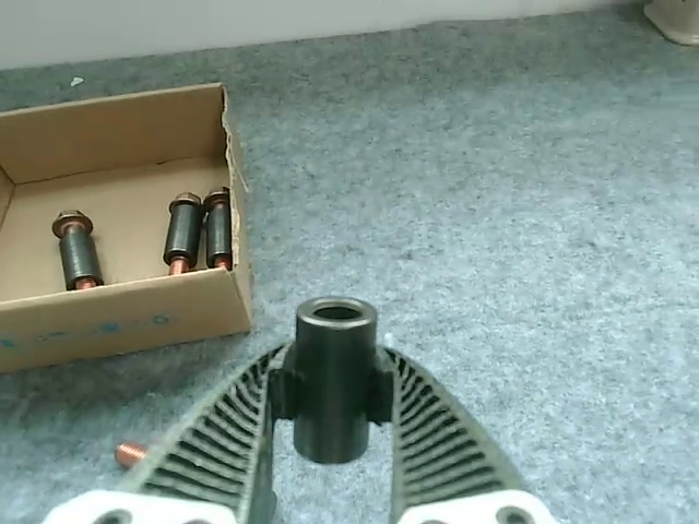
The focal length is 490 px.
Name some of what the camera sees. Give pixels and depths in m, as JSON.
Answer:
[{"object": "upright black sleeve", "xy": [334, 338], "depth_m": 0.101}]

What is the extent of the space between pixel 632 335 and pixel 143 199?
29.2 cm

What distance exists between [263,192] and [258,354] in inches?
4.59

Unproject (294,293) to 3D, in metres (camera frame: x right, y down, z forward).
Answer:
(-0.037, 0.017, 0.268)

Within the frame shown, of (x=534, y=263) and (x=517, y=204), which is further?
(x=517, y=204)

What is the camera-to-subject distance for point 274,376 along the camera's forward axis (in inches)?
4.17

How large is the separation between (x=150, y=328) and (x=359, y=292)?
0.106 meters

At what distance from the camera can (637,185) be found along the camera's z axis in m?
0.309

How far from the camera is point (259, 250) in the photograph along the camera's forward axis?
28.8cm

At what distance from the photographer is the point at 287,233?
29.5cm

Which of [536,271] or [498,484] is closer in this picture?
[498,484]

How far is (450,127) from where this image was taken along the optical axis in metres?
0.352

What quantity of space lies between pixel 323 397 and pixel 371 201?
0.215 m

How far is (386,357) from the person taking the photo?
11.6cm

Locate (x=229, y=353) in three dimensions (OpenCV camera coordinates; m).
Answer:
(-0.066, 0.046, 0.248)

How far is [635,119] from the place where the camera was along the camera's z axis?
13.75 inches

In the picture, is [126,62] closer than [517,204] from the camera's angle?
No

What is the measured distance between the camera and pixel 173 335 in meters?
0.244
